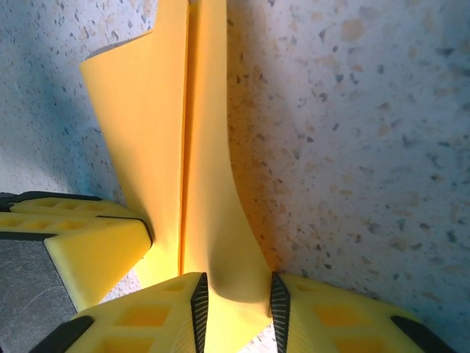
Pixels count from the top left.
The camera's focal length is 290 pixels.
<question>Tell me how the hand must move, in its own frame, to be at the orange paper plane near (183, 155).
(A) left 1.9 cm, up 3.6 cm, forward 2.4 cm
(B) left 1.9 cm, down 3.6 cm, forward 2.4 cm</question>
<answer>A</answer>
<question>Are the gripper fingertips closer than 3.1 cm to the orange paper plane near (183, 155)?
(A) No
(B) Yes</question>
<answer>A</answer>
